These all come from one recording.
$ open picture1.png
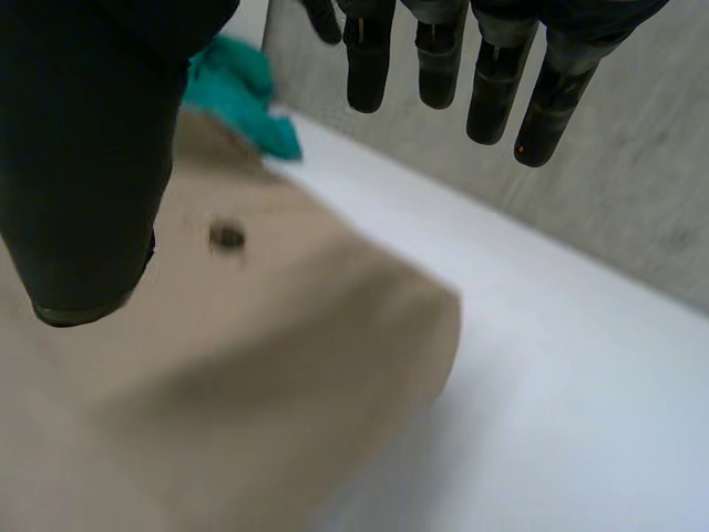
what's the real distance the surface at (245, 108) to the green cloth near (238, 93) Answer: Roughly 8.3 cm
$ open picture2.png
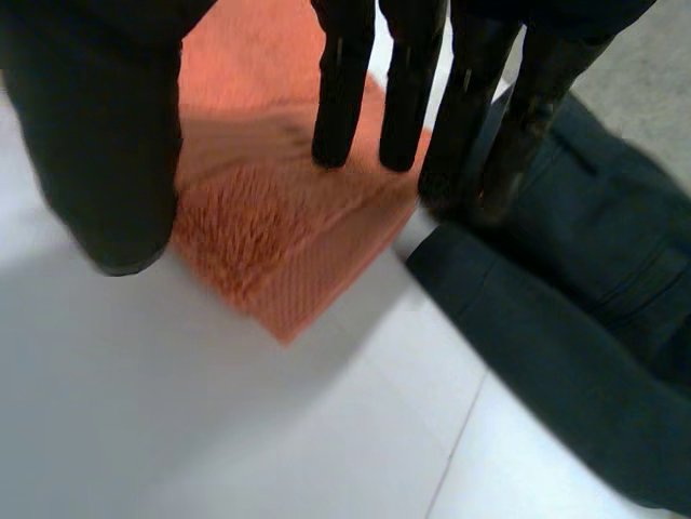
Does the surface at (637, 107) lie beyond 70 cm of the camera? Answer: No
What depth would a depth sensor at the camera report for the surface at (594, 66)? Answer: Roughly 52.1 cm
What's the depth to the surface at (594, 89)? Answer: Roughly 53.0 cm
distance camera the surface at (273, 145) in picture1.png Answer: Roughly 53.3 cm
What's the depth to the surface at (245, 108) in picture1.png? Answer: Roughly 58.1 cm
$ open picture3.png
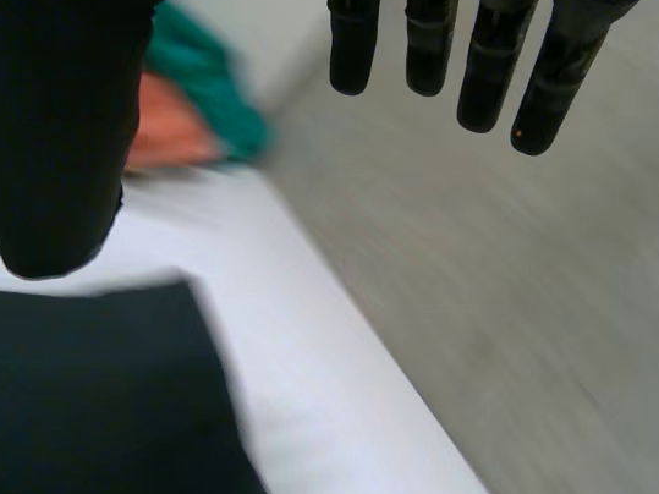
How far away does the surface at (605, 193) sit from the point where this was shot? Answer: Roughly 57.7 cm
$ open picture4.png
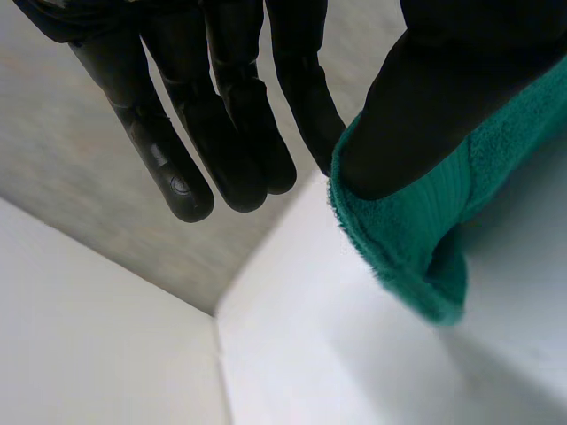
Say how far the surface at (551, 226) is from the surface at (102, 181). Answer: Roughly 71.3 cm
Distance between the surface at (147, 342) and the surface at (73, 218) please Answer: Roughly 31.1 cm
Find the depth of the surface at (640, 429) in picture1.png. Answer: Roughly 28.6 cm
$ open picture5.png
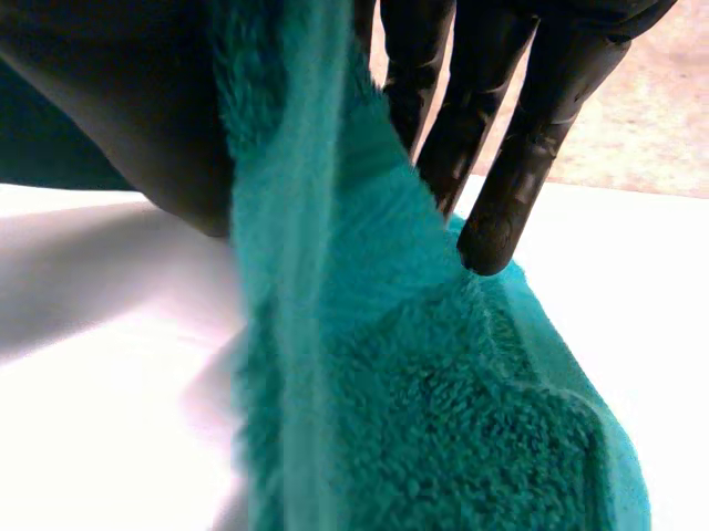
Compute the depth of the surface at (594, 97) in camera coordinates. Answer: Roughly 53.9 cm
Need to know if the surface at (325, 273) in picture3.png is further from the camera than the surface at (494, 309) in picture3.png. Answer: Yes
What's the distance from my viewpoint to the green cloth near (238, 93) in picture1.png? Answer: Roughly 64.7 cm
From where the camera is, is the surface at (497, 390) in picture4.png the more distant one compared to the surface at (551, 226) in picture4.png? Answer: No
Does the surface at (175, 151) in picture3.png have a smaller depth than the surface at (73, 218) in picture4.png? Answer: Yes
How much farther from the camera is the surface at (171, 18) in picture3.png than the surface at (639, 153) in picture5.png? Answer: 11.6 cm
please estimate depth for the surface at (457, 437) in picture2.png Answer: Roughly 15.5 cm
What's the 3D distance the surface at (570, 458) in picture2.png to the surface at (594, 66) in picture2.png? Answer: Roughly 51.7 cm
